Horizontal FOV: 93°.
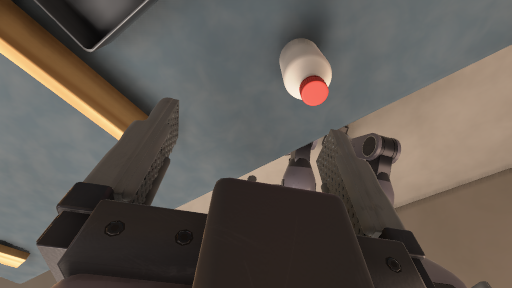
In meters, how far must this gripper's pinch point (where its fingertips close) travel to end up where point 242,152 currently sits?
0.320

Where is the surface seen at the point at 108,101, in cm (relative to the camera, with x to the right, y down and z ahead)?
(-22.6, -6.5, 37.3)

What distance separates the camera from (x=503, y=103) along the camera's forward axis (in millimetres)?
1257

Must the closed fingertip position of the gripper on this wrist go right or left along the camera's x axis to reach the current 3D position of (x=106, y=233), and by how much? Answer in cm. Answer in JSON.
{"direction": "left", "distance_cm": 3.6}

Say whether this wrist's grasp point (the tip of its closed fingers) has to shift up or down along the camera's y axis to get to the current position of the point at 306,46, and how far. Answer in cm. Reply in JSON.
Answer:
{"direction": "up", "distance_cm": 11.7}

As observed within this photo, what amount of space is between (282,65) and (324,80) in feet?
0.218

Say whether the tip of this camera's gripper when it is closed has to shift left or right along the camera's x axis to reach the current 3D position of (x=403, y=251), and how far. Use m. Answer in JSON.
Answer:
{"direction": "right", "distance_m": 0.048}

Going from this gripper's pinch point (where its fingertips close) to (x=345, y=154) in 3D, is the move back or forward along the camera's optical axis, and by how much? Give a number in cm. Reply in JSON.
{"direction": "back", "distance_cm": 2.4}

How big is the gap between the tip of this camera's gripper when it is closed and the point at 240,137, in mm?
299

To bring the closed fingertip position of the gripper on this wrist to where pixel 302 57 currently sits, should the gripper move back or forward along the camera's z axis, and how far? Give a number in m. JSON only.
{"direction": "forward", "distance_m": 0.127}

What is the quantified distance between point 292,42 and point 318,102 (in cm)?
12.2

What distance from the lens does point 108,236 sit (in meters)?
0.061

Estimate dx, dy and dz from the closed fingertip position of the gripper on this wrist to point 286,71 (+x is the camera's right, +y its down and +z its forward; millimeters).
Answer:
(39, -81, 139)

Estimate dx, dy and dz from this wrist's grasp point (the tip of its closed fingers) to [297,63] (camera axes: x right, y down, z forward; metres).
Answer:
(0.051, -0.087, 0.128)

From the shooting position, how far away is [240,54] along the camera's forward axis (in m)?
0.368

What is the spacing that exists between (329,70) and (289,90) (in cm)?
5.2

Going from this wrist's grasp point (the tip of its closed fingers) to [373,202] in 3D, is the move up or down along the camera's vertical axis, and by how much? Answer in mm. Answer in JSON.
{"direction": "down", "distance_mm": 33}

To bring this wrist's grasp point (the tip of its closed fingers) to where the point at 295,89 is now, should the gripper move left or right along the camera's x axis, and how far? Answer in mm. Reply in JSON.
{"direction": "right", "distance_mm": 50}

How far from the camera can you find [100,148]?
0.474m

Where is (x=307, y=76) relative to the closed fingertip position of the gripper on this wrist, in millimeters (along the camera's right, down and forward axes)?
(60, -69, 119)
